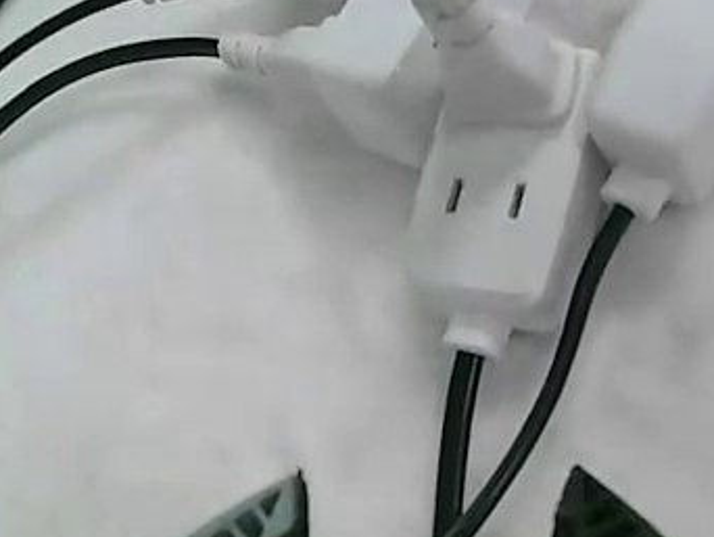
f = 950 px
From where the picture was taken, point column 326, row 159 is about 0.188 m away.
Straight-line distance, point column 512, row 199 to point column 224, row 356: 0.065 m.
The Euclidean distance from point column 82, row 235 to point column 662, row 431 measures 0.128 m.
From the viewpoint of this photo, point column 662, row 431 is 0.144 m away.
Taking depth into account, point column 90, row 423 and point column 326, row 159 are 0.071 m apart.
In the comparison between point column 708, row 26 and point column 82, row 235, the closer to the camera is point column 708, row 26.
